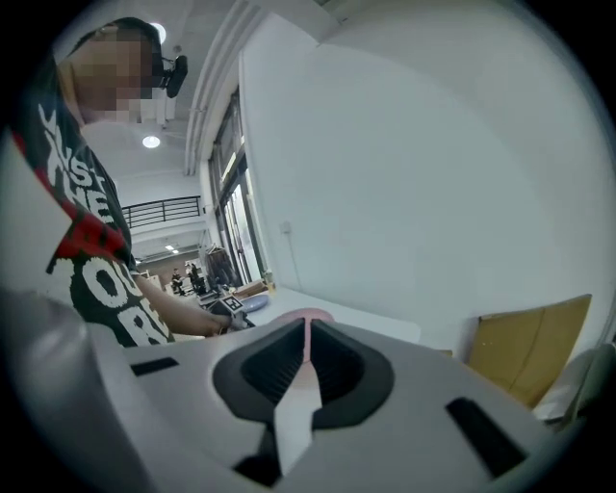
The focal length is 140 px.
Which is the far one, the spot at column 301, row 210 or the spot at column 200, row 134? It's the spot at column 200, row 134.
Find the depth of the spot at column 254, row 177. (in feet) 4 feet, roughly.
What depth would a depth sensor at the camera report for the spot at column 250, row 166, in feet? That's 4 feet.
Is the spot at column 295, row 251 more than 2 feet from where the picture was taken? yes
